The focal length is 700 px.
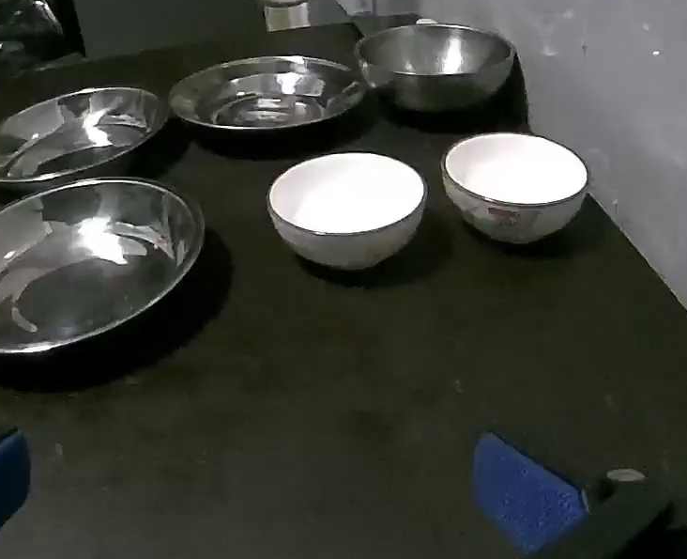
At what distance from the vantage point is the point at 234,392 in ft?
1.047

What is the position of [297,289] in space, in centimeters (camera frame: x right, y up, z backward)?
(-2.5, -0.6, -37.9)

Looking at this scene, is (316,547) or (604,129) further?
(604,129)

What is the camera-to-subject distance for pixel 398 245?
1.226ft

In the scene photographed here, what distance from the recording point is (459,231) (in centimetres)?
41.3

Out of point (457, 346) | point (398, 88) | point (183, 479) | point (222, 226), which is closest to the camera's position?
point (183, 479)

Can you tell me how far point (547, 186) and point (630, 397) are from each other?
0.482 feet

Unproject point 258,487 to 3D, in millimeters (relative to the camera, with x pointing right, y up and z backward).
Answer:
(-33, -85, -275)

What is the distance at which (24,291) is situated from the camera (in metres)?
0.379

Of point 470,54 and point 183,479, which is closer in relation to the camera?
point 183,479

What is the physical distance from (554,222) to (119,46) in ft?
3.884

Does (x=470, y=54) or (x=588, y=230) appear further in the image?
(x=470, y=54)

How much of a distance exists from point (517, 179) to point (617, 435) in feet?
0.581

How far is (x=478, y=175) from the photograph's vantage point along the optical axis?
1.352ft

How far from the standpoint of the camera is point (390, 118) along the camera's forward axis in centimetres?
53.9

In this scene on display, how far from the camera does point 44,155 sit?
1.714 feet

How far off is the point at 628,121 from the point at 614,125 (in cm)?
1.5

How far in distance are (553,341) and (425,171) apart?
0.585ft

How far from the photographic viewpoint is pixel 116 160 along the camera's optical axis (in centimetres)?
46.5

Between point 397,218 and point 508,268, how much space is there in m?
0.068

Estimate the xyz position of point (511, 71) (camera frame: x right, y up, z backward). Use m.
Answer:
(0.129, 0.155, -0.502)

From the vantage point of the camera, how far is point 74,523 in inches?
10.17

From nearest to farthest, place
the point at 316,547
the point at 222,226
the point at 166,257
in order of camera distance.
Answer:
the point at 316,547 → the point at 166,257 → the point at 222,226
